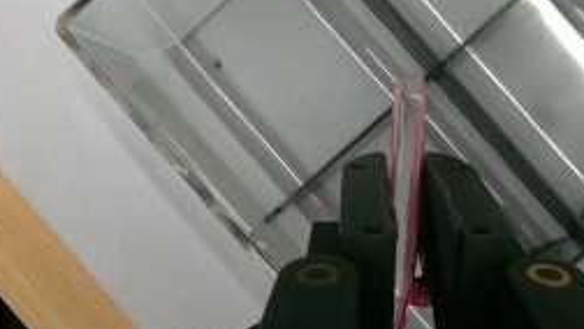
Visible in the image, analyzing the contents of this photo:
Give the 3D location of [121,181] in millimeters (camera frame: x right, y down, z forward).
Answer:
(-52, 6, 165)

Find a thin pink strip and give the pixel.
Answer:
[406,147]

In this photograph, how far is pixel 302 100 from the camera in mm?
152

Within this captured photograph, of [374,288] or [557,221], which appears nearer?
[374,288]

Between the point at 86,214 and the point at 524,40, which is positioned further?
the point at 86,214

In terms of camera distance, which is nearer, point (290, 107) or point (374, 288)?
point (374, 288)

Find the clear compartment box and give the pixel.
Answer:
(161, 52)

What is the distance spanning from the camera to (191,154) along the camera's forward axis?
160 mm

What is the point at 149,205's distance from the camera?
16.3cm

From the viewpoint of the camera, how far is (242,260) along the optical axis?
0.16 meters

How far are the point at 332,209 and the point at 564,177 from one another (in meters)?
0.07

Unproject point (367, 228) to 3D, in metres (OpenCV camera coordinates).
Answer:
(0.012, 0.010, 0.078)

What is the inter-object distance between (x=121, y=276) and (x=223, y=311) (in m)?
0.03

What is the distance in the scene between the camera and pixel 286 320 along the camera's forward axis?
2.43 inches

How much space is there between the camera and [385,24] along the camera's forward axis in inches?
5.77

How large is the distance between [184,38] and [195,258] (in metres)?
0.07

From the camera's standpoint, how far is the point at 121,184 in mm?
165

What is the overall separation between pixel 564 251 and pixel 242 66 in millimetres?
111

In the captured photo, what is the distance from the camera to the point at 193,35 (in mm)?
157
